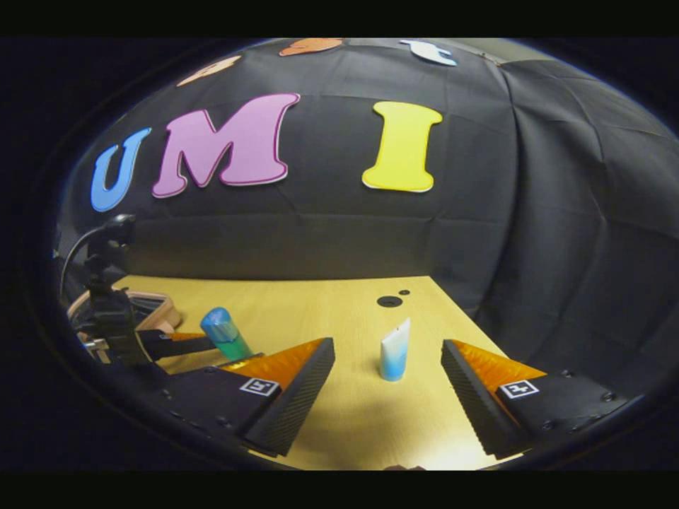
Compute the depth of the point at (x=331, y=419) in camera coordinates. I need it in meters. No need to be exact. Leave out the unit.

0.18

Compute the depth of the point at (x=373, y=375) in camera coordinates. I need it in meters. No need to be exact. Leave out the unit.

0.25

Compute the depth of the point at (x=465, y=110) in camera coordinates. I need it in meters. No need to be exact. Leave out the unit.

0.39

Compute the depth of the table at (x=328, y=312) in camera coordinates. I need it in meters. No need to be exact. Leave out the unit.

0.42

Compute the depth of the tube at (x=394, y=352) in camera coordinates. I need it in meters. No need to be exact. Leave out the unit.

0.21

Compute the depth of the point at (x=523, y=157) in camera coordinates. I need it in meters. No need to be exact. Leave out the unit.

0.44

